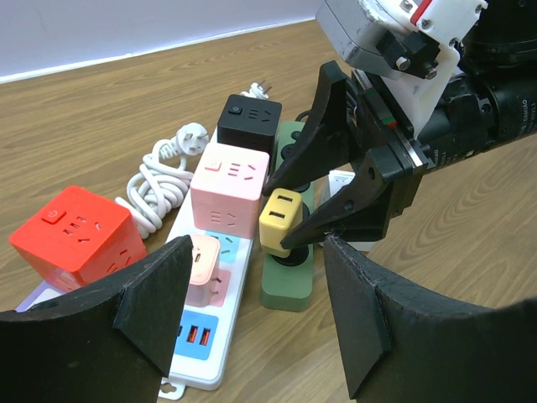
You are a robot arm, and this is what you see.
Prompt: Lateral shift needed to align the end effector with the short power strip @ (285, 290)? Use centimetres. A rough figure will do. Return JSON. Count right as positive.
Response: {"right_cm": 2}

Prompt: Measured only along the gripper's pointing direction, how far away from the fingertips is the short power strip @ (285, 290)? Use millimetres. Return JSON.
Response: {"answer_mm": 41}

